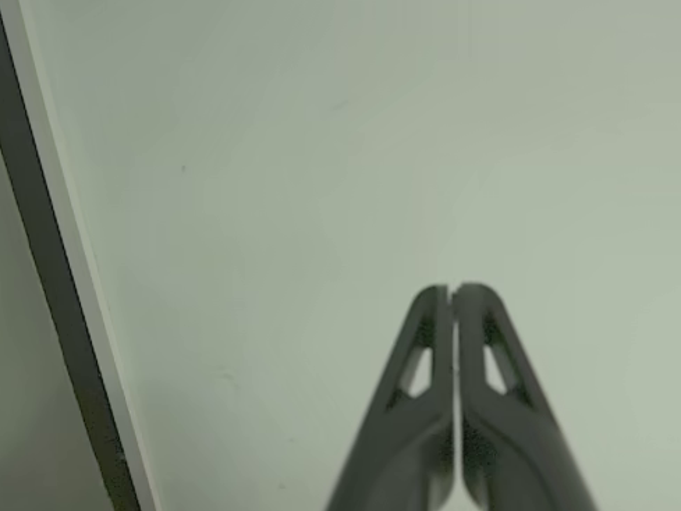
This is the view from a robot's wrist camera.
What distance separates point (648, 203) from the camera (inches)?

Approximately 27.5 in.

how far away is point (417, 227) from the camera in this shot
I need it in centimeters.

Estimated at 75.9 cm.

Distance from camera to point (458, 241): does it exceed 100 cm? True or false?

False.

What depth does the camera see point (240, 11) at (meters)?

About 0.677 m.

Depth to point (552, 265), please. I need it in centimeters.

75.4 cm or so.

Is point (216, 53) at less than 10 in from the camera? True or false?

False.

